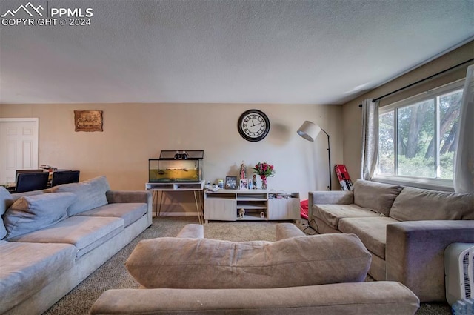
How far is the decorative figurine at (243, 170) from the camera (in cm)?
352.6
